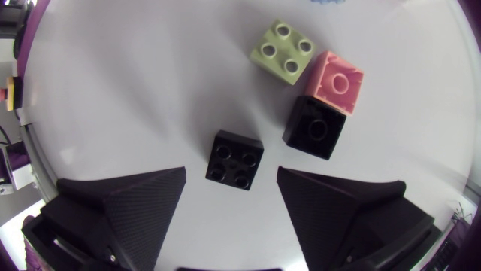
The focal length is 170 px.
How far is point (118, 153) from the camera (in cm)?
13.6
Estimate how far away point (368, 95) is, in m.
0.107
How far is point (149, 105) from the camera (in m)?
0.125
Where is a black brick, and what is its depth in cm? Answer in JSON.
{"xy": [234, 160], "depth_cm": 10.7}
